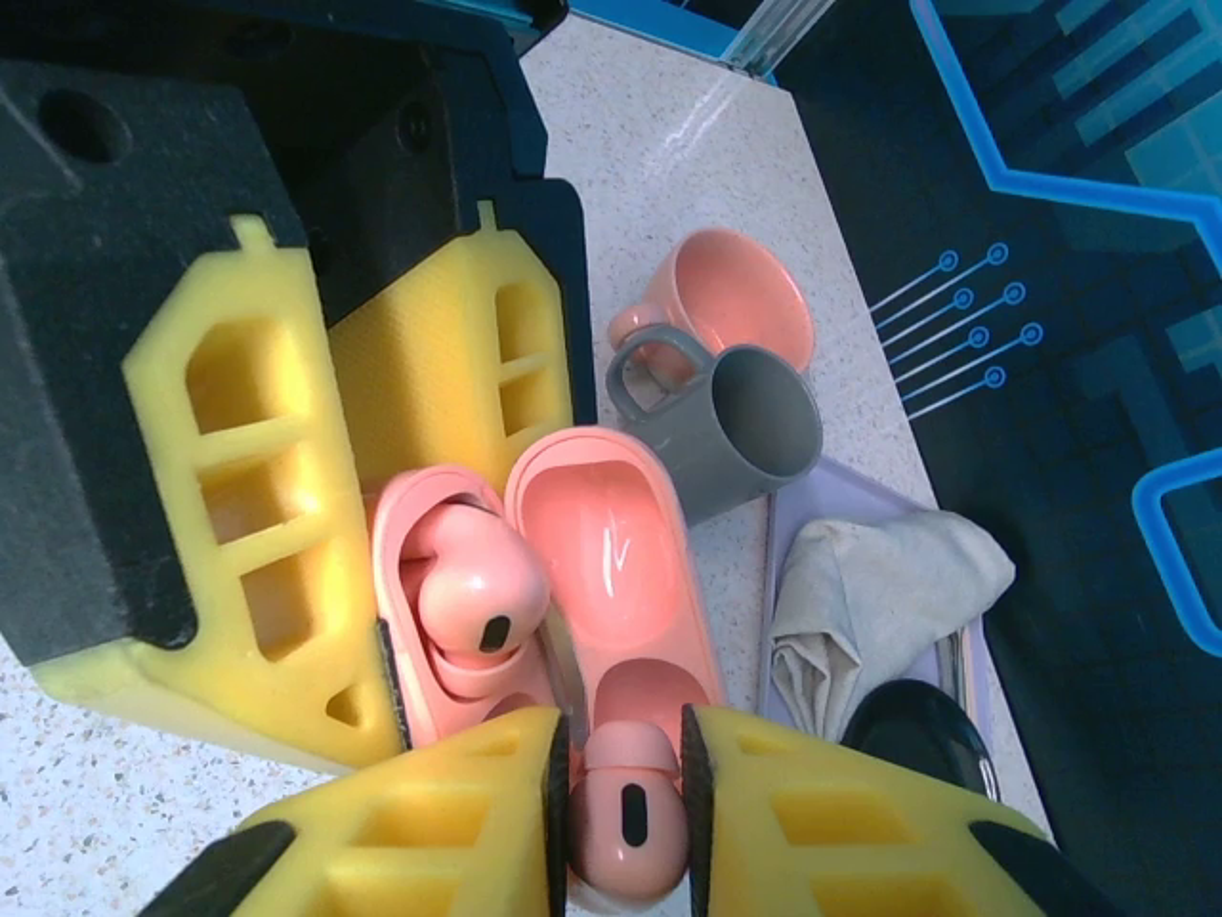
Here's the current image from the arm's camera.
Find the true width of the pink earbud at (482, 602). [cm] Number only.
1.5

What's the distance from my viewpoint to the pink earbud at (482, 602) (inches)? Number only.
3.2

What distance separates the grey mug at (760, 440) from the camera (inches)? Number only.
17.2

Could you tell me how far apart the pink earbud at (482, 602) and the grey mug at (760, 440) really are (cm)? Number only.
37.1

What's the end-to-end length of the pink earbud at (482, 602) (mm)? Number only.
22

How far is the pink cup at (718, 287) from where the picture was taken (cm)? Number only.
53.0

